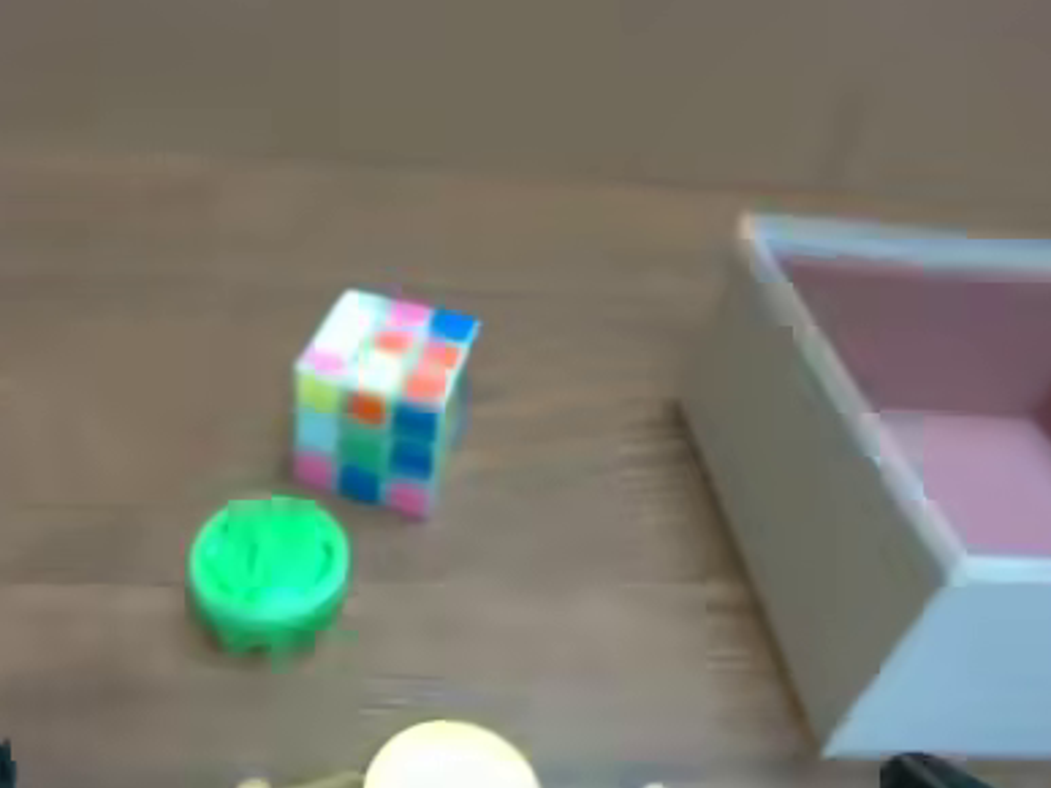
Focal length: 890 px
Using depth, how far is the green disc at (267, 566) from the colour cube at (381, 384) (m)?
Approximately 0.075 metres
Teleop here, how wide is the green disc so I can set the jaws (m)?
Approximately 0.049 metres
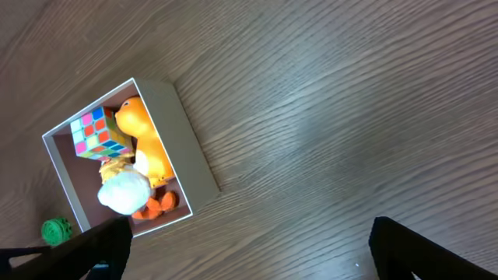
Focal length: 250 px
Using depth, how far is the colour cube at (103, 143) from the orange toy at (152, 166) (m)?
Approximately 0.085 metres
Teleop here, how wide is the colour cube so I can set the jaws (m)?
Approximately 0.069 metres
